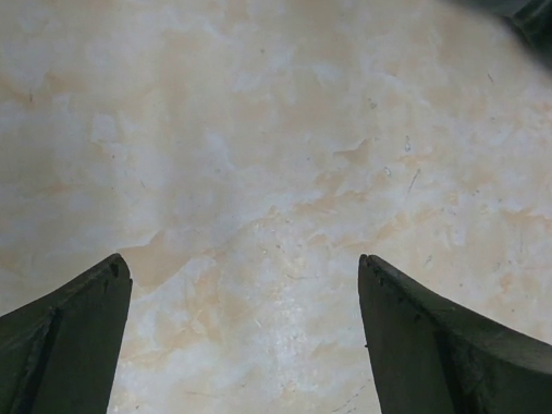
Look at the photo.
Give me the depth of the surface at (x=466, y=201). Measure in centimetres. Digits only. 34.7
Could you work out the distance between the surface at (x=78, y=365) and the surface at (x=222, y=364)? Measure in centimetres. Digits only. 18.7
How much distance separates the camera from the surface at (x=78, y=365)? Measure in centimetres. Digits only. 10.0
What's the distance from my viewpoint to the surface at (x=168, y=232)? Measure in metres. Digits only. 0.267
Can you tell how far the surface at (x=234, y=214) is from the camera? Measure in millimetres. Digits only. 282
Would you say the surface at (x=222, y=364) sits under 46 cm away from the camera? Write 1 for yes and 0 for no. 1
